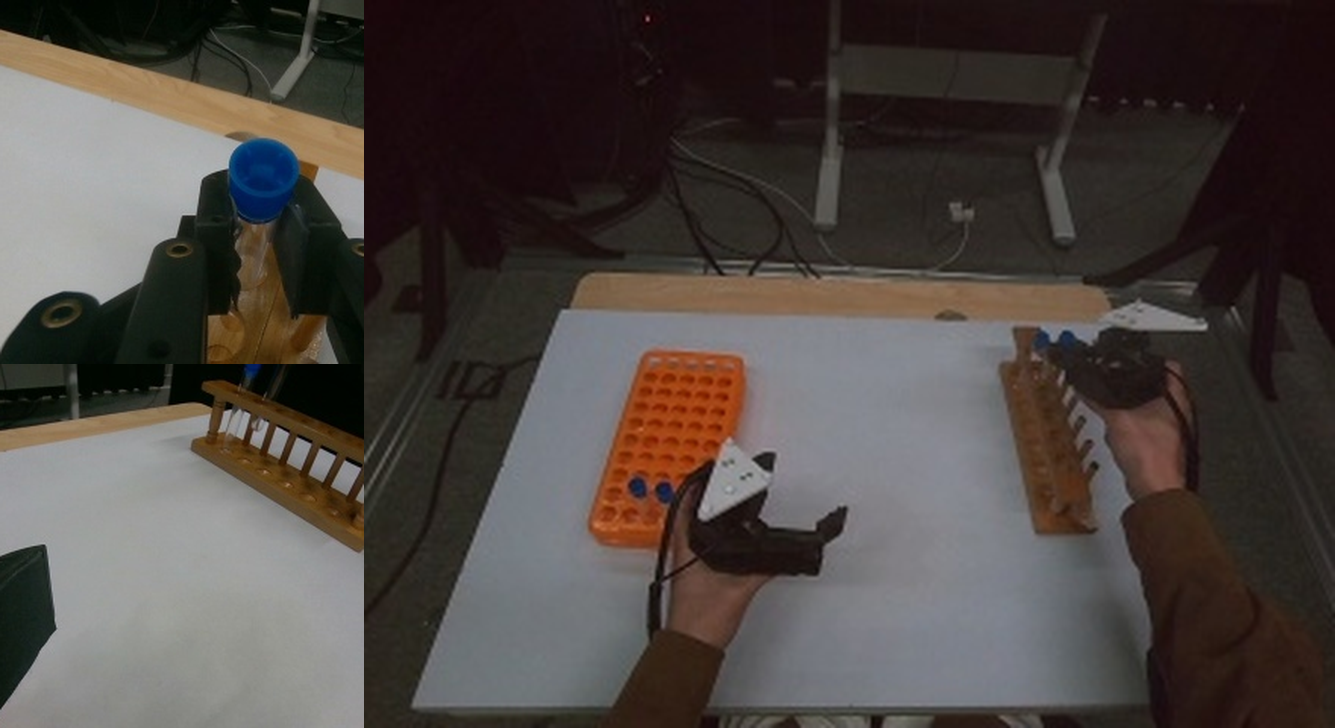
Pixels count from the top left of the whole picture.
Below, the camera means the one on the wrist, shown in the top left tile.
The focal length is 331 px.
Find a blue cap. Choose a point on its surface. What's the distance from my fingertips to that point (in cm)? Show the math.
Where the fingertips would meet: pixel (246, 200), depth: about 11.2 cm
Blue cap: pixel (264, 179), depth: about 8.4 cm
Forward = object depth - fingertip depth = 8.4 - 11.2 = -2.8 cm
Right of the fingertips: about 0.2 cm
Down from the fingertips: about -0.7 cm
Straight-line distance = sqrt(forward^2 + right^2 + down^2) = sqrt((-2.8)^2 + 0.2^2 + (-0.7)^2) = 2.9 cm
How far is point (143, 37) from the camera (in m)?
1.497
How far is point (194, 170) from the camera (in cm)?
30.0
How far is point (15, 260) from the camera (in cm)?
24.0
